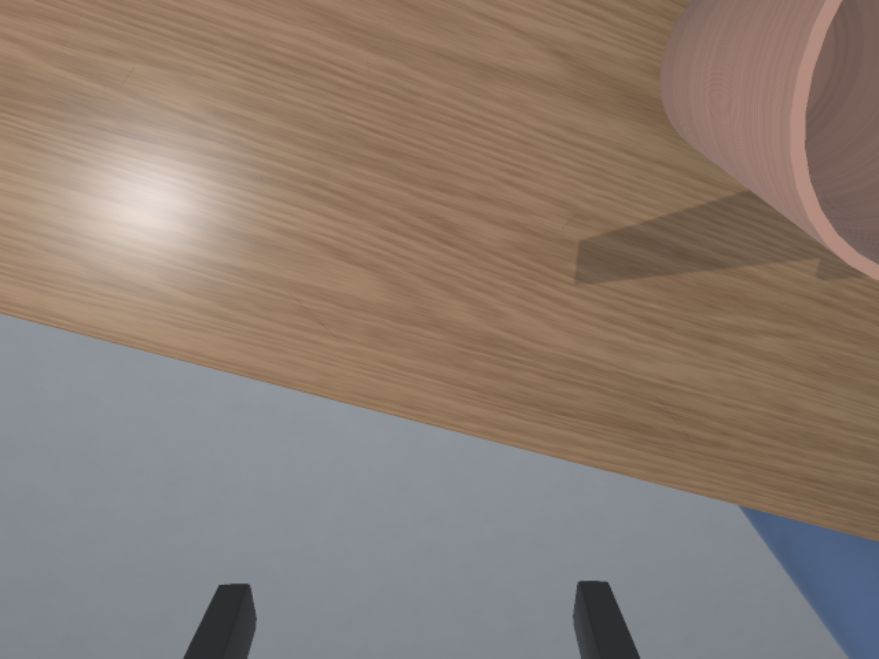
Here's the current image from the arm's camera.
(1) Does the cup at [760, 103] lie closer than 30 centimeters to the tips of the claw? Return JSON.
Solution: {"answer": true}
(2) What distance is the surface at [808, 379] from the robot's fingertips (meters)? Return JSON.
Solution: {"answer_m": 0.229}
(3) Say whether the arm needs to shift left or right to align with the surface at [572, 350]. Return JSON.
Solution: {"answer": "right"}
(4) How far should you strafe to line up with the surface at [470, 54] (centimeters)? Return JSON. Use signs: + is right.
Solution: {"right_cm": 1.7}
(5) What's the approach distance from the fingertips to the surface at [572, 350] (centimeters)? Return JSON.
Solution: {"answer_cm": 14.4}
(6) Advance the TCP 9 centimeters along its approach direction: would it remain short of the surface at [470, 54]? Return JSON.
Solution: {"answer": true}
